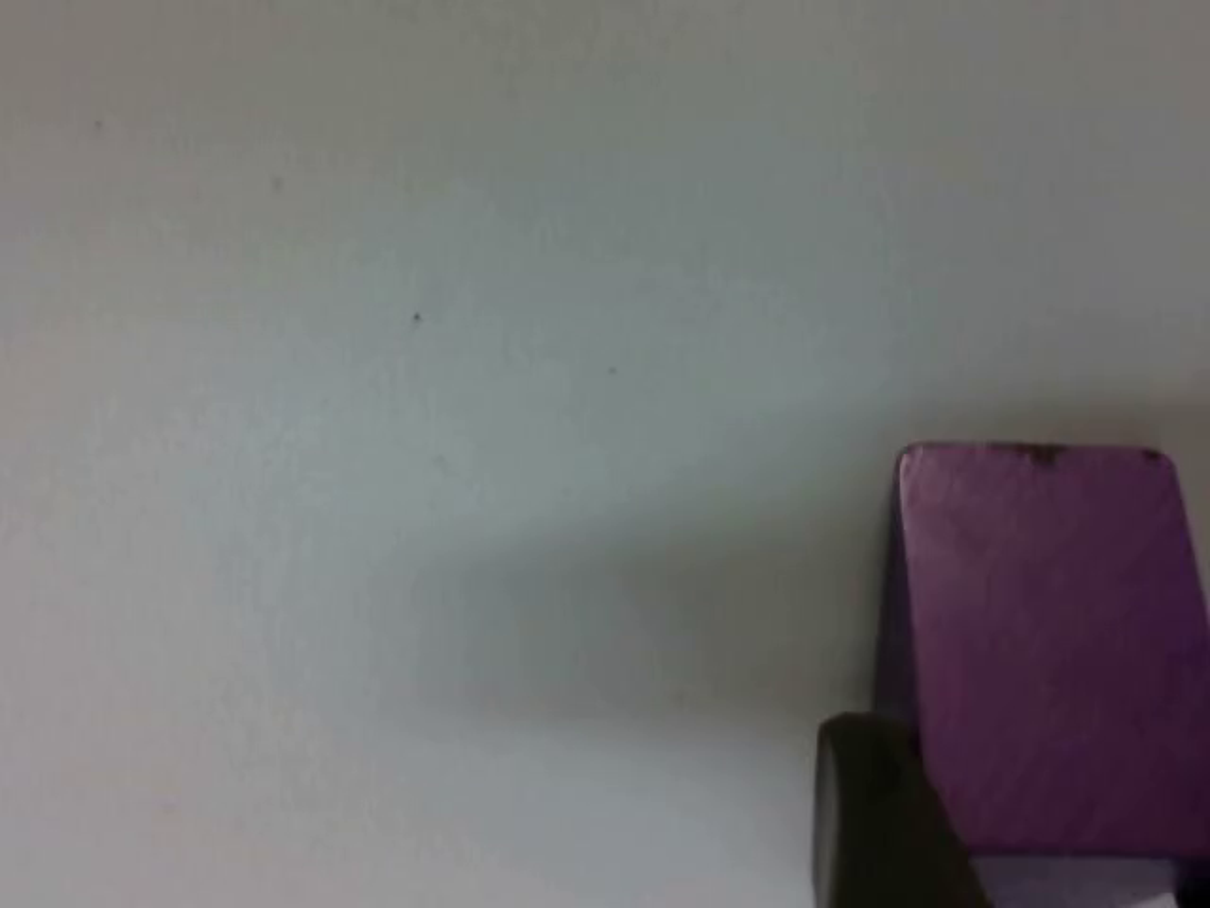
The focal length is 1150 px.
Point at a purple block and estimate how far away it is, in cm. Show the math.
Location: (1044, 647)
Edge pixels: (1043, 447), (1043, 854)
Size in pixels = 854 - 447 = 407 px
Actual size ≈ 4.3 cm
Depth = focal length * actual size / size in pixels = 1150 * 4.3 / 407 = 12.1 cm
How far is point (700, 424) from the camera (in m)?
0.128
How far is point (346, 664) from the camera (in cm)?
13.6
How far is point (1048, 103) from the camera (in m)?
0.119
